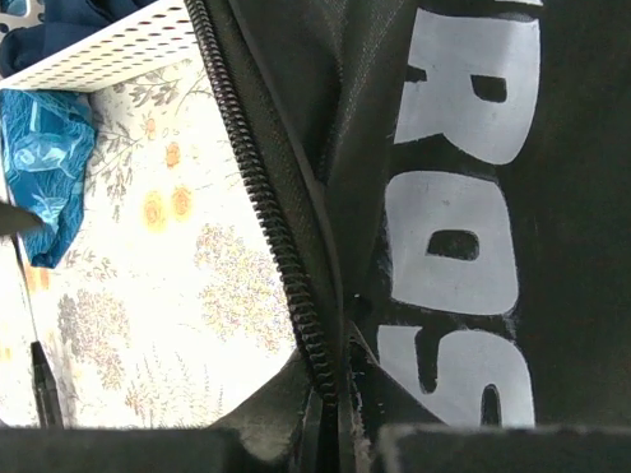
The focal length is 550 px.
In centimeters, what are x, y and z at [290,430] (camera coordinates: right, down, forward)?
(-0.4, 2.7, 7.5)

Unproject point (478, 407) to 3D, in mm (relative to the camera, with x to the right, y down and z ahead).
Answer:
(72, 75, 236)

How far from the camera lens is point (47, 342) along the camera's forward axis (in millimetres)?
626

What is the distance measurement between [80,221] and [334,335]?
19.83 inches

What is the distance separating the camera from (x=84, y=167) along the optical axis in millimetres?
535

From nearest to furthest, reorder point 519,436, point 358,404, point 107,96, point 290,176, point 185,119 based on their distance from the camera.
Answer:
1. point 519,436
2. point 358,404
3. point 290,176
4. point 185,119
5. point 107,96

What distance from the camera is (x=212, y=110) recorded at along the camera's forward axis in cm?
40.1

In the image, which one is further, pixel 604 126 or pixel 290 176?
pixel 604 126

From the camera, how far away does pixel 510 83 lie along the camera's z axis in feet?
0.751

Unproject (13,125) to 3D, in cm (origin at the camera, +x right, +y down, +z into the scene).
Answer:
(-28.5, -10.4, 53.4)

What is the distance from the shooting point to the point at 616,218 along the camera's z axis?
0.214m

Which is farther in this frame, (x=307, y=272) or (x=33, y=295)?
(x=33, y=295)

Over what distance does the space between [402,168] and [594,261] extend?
88 mm

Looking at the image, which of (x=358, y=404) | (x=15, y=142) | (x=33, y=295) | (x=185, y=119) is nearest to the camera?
(x=358, y=404)

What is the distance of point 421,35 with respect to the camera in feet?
0.761

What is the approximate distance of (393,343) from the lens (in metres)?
0.244

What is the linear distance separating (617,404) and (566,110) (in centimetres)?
12.1

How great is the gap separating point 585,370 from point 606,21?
0.140 metres

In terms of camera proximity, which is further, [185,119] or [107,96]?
[107,96]

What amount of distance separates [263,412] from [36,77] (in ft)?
1.399

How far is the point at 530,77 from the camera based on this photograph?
0.227 meters

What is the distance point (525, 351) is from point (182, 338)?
29.2 cm

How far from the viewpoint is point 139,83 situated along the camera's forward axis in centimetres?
46.2
